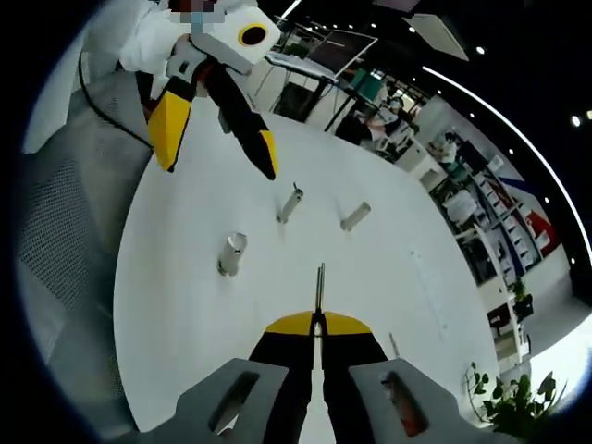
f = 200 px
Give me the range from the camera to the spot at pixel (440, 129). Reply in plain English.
It's roughly 407 cm from the lens.

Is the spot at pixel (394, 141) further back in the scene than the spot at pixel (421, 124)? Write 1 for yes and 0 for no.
0

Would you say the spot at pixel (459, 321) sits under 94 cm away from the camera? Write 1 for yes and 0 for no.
1

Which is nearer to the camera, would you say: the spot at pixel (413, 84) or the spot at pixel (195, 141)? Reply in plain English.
The spot at pixel (195, 141) is the nearer one.

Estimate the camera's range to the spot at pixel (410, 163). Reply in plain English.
300 cm or so.

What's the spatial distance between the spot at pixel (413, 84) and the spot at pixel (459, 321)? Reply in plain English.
~631 cm

